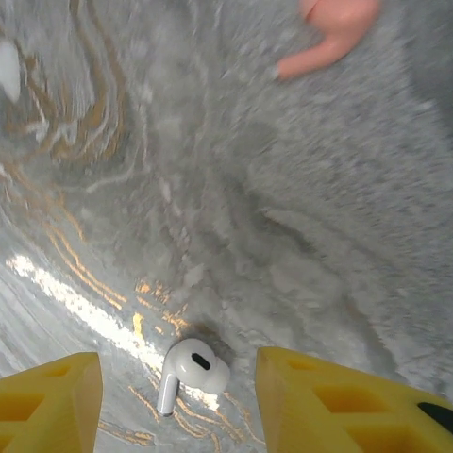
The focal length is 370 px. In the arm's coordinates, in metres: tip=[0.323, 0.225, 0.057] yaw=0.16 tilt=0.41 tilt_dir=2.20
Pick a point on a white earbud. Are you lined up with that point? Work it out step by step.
White earbud: at (192, 363)
Where the gripper would land: (199, 316)
Error right in the picture ≈ -0.001 m
Error up in the picture ≈ -0.013 m
Picture right, in the arm's axes = (cos(yaw), sin(yaw)) = (cos(0.16), sin(0.16)) = (0.987, 0.159)
Picture up, in the arm's axes = (-sin(yaw), cos(yaw)) = (-0.159, 0.987)
Move = error right × picture right + error up × picture up = -0.001 × (0.987, 0.159) + (-0.013) × (-0.159, 0.987) = (0.001, -0.013) m
New position = tip + move = (0.323, 0.225) + (0.001, -0.013) = (0.324, 0.212) m
Distance to move = √(0.001² + (-0.013)²) = 0.013 m
Lined up (within 0.02 m)? 0.013 < 0.02, so yes
